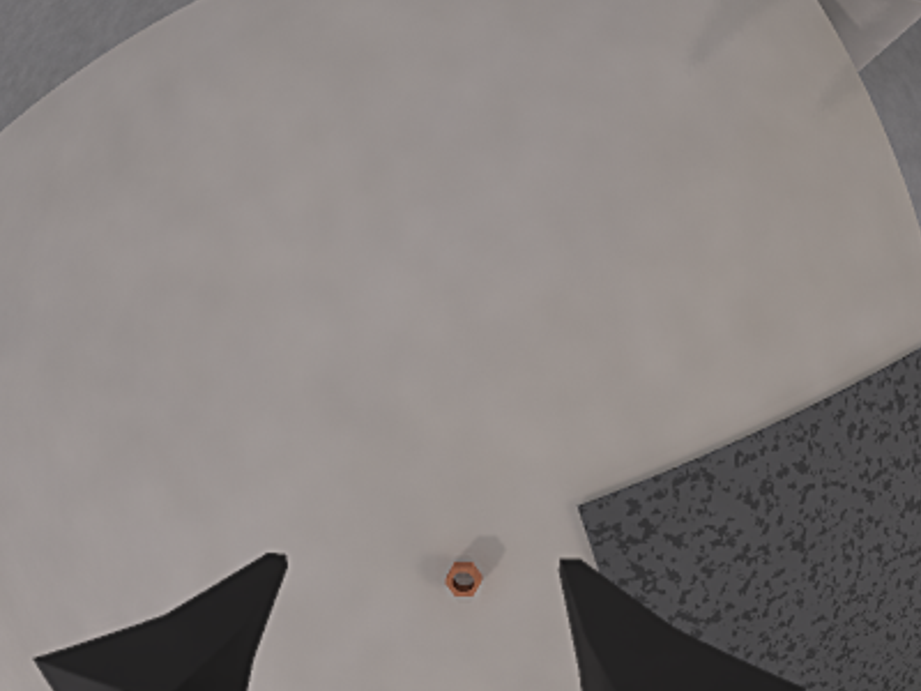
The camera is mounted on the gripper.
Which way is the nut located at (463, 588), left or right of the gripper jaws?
Right.

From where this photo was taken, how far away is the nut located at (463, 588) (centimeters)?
19.8 cm.

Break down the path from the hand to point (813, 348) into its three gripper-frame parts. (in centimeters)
Right by 16.4 cm; up by 3.0 cm; forward by 9.0 cm.

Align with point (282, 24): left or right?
Left.

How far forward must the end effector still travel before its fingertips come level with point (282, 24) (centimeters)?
15.5 cm.

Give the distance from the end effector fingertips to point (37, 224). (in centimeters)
29.3 cm.

